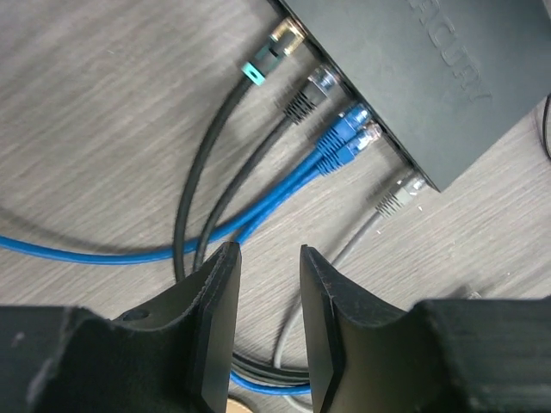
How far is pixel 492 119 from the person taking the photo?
19.6cm

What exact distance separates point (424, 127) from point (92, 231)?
0.203 meters

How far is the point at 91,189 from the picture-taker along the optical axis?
192mm

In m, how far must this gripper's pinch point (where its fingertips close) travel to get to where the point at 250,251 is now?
0.083

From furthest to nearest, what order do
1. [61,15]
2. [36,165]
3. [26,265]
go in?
[26,265] → [36,165] → [61,15]

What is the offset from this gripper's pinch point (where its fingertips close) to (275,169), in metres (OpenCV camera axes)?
(0.003, -0.042, 0.060)

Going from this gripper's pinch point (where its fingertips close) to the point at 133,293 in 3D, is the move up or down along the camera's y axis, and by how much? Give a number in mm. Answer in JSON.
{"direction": "down", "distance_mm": 39}

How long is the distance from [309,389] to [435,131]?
231 millimetres

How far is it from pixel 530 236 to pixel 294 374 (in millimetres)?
230

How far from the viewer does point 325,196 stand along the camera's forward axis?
22.4 cm

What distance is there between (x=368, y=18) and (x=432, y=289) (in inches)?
8.58

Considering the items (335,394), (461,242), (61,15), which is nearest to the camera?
(335,394)

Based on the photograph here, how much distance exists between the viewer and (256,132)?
0.646 ft

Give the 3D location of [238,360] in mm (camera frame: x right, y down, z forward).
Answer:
(-29, 118, 260)

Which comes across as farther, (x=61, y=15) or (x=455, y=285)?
(x=455, y=285)

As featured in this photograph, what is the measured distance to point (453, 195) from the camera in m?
0.246

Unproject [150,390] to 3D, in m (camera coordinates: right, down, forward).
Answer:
(-0.019, 0.028, 0.051)

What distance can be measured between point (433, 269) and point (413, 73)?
16.4cm

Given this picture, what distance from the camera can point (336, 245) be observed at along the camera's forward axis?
243 mm

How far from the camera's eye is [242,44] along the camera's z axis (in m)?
0.177

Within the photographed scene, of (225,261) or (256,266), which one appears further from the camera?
(256,266)

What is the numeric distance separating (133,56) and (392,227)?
0.645ft

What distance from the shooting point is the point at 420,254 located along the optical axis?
26.3 cm

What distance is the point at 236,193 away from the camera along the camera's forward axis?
8.29 inches

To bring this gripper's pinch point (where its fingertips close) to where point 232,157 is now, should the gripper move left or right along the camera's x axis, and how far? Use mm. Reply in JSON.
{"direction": "left", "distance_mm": 22}

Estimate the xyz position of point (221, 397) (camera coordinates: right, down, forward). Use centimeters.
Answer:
(-1.6, 5.6, 9.9)

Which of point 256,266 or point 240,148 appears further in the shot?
point 256,266
